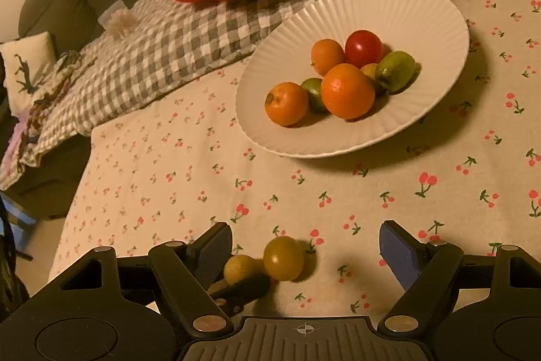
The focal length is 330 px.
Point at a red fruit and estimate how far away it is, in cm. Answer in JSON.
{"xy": [363, 46], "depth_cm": 26.8}
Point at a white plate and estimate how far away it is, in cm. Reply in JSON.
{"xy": [411, 18], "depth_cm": 27.3}
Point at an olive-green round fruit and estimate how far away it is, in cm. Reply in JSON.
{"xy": [394, 72], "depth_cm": 23.1}
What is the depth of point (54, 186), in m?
0.820
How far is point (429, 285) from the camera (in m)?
0.070
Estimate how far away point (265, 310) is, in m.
0.209
